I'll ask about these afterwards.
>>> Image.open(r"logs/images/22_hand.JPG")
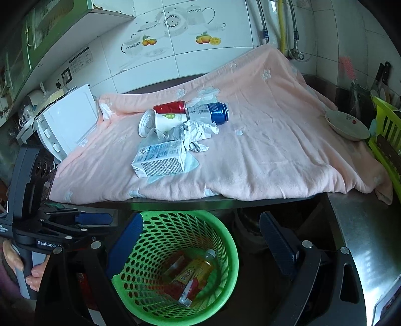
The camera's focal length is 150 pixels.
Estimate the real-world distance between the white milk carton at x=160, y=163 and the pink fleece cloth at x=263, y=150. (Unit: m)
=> Straight line: 0.222 m.
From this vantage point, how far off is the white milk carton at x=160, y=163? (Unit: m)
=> About 0.297 m from the camera.
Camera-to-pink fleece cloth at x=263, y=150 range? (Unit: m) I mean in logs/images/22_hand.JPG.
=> That's 0.322 m.
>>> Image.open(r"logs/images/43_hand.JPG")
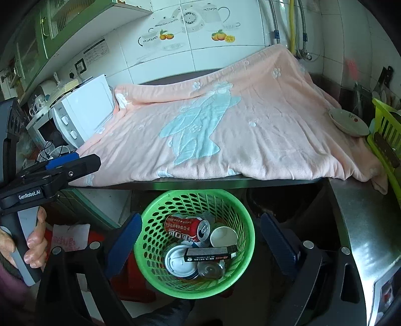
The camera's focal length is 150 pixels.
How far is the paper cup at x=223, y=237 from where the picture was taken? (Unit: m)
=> Roughly 0.365 m from the viewpoint.
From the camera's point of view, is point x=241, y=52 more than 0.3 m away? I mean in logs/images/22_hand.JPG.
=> yes
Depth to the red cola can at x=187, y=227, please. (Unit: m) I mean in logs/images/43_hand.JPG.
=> The camera is 0.348 m from the red cola can at x=187, y=227.
